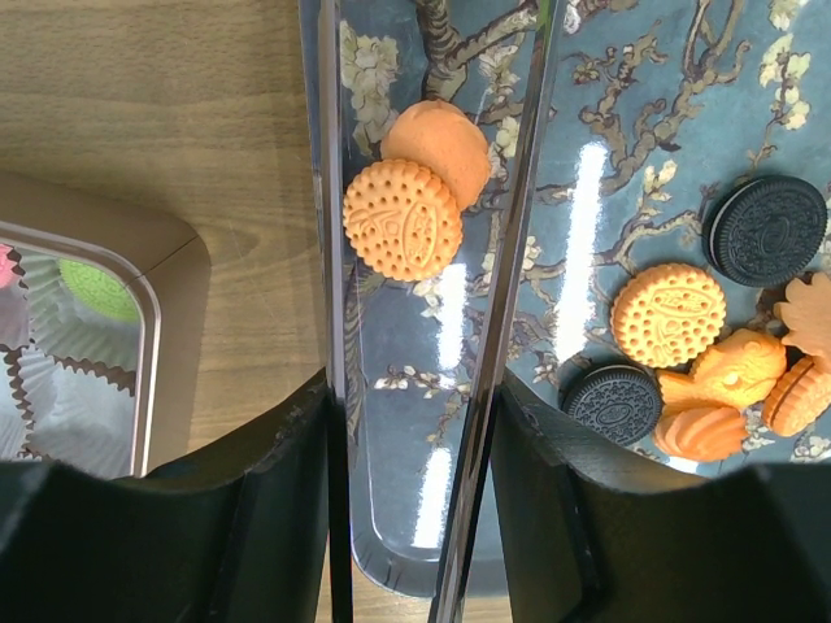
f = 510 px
1. Suppose the gripper grabbed at its current spot and missed the black sandwich cookie seen at [766, 234]; from the camera's view, was the miss to the left or right of the black sandwich cookie seen at [766, 234]?
left
2. Which way do you tap the round orange cookie seen at [403, 221], left or right in this view, to open the gap between it and the black sandwich cookie seen at [766, 234]?
left
